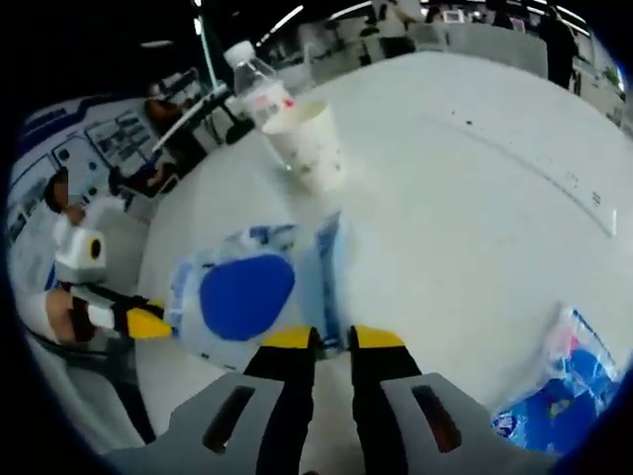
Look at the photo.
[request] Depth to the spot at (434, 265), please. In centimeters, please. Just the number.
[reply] 12.8
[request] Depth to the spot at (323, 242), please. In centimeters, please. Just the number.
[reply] 15.4
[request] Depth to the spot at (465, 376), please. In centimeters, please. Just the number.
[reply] 7.9
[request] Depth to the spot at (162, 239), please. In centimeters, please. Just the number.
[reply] 32.2
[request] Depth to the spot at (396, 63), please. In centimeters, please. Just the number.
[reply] 48.6
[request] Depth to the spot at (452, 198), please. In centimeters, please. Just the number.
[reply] 15.2
